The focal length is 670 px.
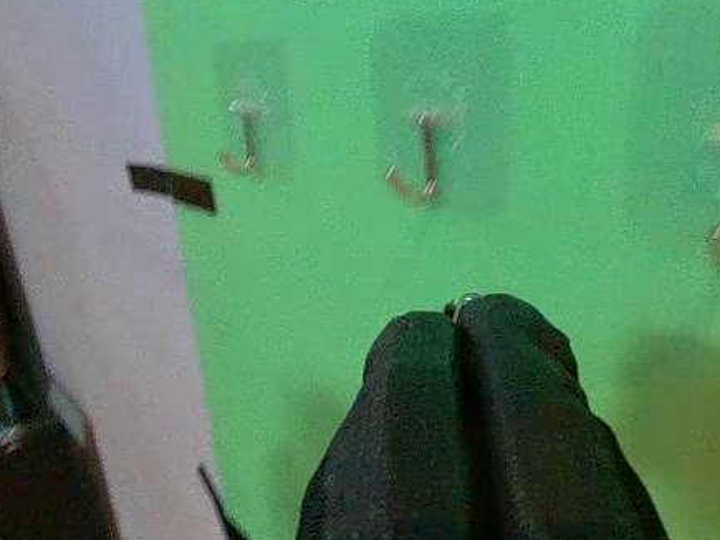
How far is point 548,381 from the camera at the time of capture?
73 mm

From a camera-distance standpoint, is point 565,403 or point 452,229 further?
point 452,229

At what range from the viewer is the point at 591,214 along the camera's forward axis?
163 mm

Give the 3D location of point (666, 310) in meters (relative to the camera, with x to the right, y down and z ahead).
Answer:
(0.072, 0.010, 0.154)

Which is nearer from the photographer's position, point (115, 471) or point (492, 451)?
point (492, 451)

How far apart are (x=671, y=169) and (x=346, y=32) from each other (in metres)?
0.12

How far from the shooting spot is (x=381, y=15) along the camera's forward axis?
0.20m

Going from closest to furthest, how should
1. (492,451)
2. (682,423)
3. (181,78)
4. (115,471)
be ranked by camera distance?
(492,451) < (682,423) < (181,78) < (115,471)

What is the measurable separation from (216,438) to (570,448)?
37.0 cm

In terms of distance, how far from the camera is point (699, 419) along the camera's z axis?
15.5 centimetres

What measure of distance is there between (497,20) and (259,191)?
144 mm

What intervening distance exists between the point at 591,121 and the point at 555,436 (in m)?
0.11

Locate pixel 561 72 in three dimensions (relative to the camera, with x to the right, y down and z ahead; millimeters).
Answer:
(49, -48, 159)

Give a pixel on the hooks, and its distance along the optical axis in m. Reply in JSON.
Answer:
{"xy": [429, 164], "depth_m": 0.202}

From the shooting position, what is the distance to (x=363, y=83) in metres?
0.22

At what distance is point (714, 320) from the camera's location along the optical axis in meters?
0.14

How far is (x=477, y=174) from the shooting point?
0.619 feet

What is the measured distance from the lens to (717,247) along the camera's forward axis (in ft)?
0.46
